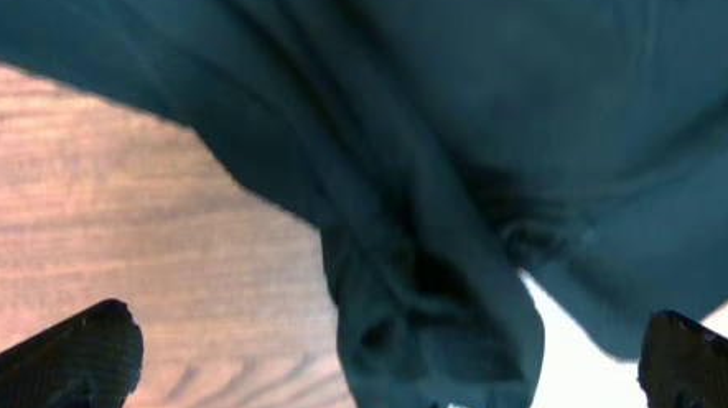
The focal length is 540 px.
Could you tell me the side and height adjustment to line the gripper up with the black garment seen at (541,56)?
Answer: Right 0.060 m and up 0.009 m
Report the distance the black garment lies ahead of the fingertips along the gripper's heading.
Answer: About 0.136 m
